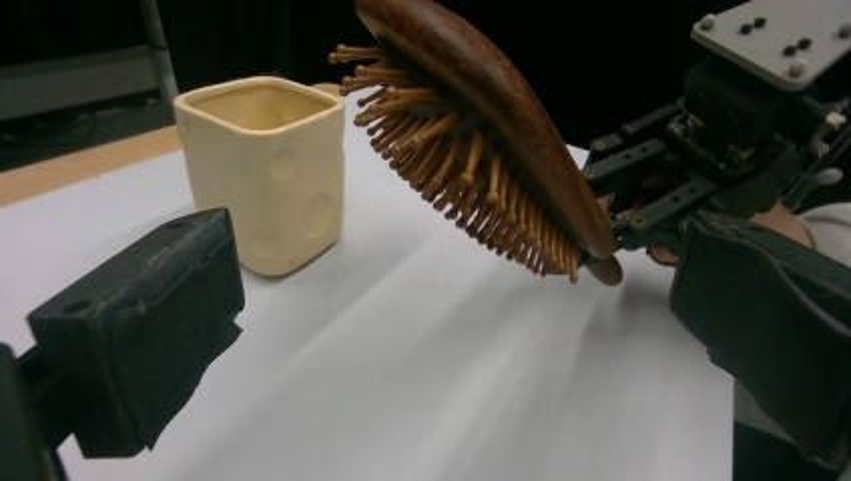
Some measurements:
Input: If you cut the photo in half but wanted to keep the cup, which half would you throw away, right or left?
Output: right
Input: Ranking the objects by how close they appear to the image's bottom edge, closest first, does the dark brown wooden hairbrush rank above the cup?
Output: no
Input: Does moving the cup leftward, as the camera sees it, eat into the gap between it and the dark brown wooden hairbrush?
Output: no
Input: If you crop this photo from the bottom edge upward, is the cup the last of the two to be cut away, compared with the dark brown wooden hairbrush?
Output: no
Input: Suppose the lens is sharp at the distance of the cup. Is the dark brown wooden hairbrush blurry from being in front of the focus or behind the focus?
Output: in front of the focus
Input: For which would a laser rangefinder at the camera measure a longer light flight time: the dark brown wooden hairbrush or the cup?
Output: the cup
